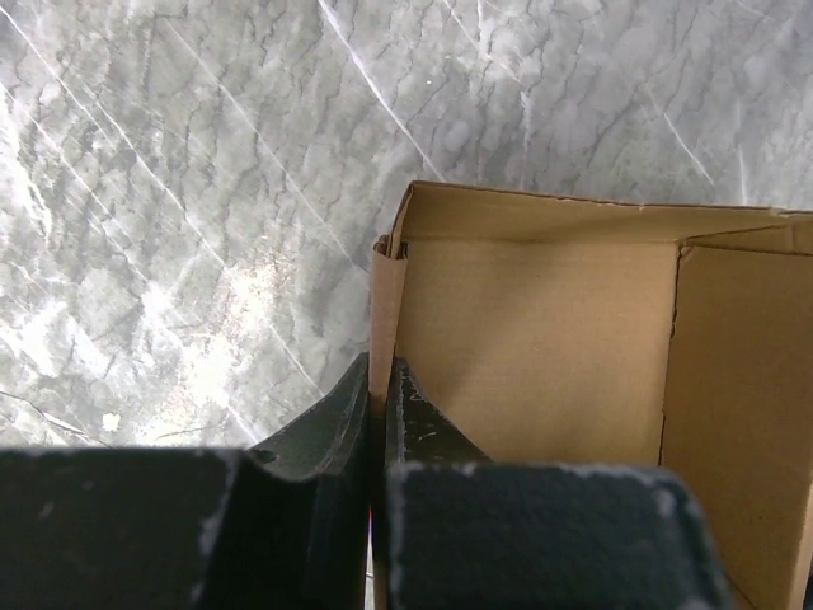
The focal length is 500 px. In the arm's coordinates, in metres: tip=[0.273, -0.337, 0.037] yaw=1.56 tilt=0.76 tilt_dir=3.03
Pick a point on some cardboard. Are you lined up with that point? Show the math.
Cardboard: at (574, 329)
Where the gripper would land if it went straight down: (381, 350)
Offset right in the image: about 0.069 m
Offset up in the image: about 0.007 m
Image right, in the arm's axes = (cos(yaw), sin(yaw)) = (cos(1.56), sin(1.56)) = (0.011, 1.000)
Image up, in the arm's axes = (-sin(yaw), cos(yaw)) = (-1.000, 0.011)
Move = offset right * image right + offset up * image up = 0.069 * (0.011, 1.000) + 0.007 * (-1.000, 0.011) = (-0.006, 0.069) m
Target = tip + move = (0.273, -0.337) + (-0.006, 0.069) = (0.267, -0.268) m
Length of the move = sqrt((-0.006)^2 + 0.069^2) = 0.069 m
Lined up (within 0.02 m)? 0.069 >= 0.02, so no
